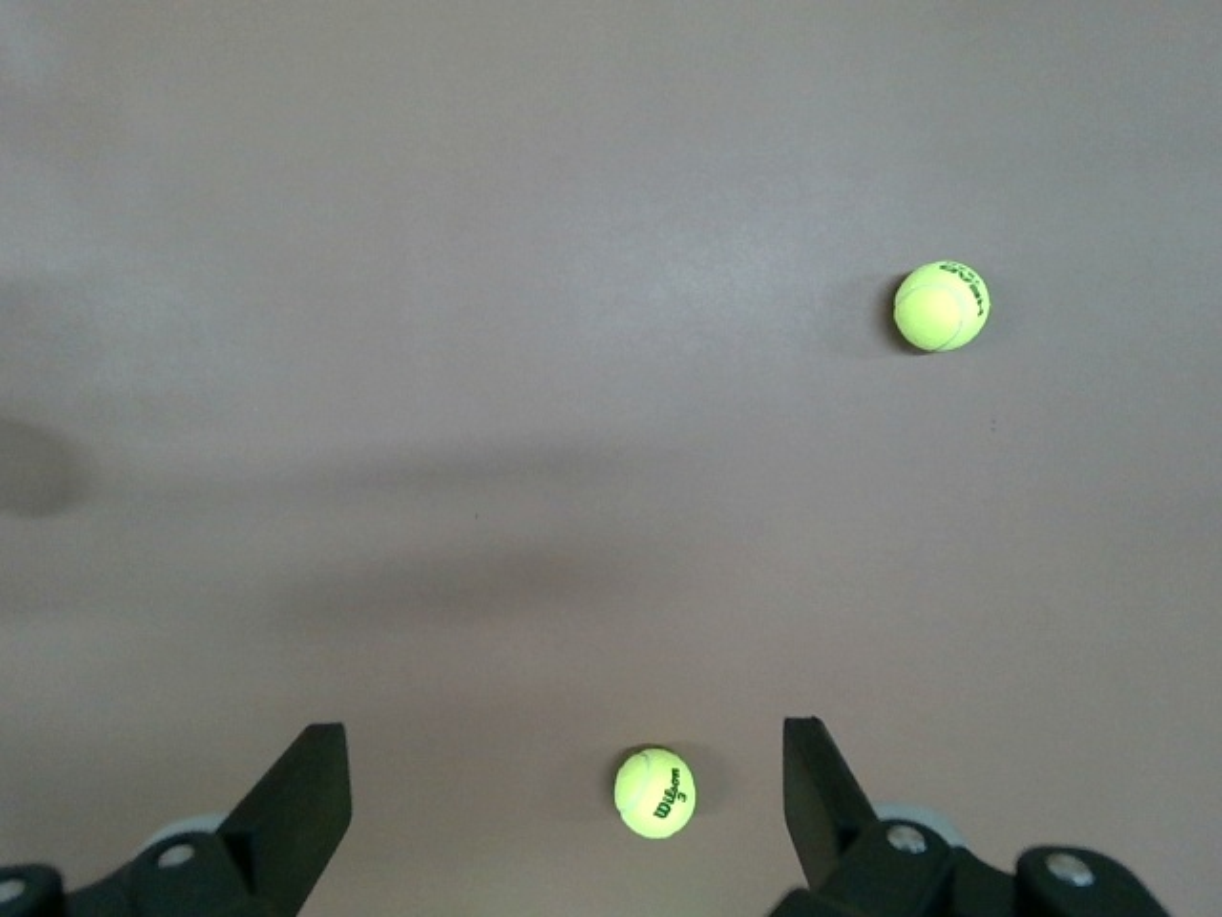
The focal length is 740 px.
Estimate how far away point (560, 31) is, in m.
0.56
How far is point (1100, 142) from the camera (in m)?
0.56
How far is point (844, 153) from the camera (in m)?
0.57
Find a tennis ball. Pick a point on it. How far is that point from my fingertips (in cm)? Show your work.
Where the fingertips would meet: pixel (567, 730), depth ≈ 16.4 cm
Tennis ball: pixel (655, 791), depth ≈ 59.3 cm
Forward = object depth − fingertip depth = 59.3 − 16.4 = 42.9 cm
Right of the fingertips ≈ 4.3 cm
Down from the fingertips ≈ 20.6 cm
Distance = √(forward² + right² + down²) = √(42.9² + 4.3² + 20.6²) = 47.8 cm
